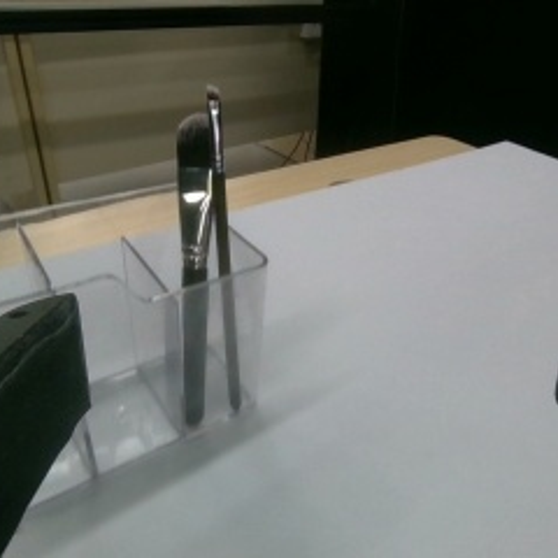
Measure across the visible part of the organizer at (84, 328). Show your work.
Physical size ≈ 11.2 cm
Endpoints: (61, 205), (111, 468)
Apparent size = √((111 − 61)² + (468 − 205)²) = 268 px
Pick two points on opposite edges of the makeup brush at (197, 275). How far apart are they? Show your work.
Physical size ≈ 13.8 cm
Endpoints: (193, 115), (201, 419)
Apparent size = √((201 − 193)² + (419 − 115)²) = 304 px
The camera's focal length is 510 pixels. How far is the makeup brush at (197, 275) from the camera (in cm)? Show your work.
Distance = focal length × physical size / apparent size = 510 × 13.8 / 304 = 23.2 cm
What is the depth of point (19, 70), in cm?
122.5
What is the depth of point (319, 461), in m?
0.23
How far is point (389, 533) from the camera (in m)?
0.20
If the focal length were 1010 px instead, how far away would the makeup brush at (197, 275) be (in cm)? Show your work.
Distance = focal length × physical size / apparent size = 1010 × 13.8 / 304 = 45.8 cm
